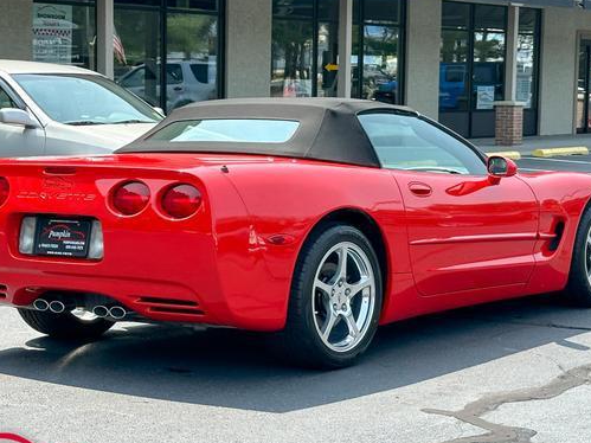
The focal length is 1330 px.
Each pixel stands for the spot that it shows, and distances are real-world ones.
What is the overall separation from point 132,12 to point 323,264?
15.7 meters

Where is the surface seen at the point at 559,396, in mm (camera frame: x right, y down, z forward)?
(1199, 793, 6050)

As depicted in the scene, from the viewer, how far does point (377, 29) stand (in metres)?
26.1

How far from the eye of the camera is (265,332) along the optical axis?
6.23m

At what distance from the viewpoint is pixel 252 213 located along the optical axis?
592 cm

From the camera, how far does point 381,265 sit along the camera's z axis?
22.2 ft

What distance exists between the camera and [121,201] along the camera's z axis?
6022 millimetres

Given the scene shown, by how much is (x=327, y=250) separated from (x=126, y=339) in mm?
1517

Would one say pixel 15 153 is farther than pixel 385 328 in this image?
Yes

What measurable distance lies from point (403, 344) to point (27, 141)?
208 inches

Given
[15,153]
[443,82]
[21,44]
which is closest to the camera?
[15,153]

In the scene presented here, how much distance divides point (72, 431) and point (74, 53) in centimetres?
1572

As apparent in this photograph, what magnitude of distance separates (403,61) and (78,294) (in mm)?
20982

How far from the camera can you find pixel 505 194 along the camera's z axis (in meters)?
7.57

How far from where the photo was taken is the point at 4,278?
20.8 ft

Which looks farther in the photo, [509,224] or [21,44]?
[21,44]

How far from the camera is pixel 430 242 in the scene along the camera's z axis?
22.8 ft

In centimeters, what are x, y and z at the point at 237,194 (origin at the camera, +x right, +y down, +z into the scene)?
(-26, -12, 591)

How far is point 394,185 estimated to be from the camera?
681cm

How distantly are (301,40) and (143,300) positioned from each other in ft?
61.9

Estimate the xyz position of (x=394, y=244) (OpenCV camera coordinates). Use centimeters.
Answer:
(50, 12, 671)

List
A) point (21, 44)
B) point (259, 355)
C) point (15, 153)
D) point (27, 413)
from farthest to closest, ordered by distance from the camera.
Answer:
point (21, 44)
point (15, 153)
point (259, 355)
point (27, 413)

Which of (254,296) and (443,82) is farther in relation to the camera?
(443,82)
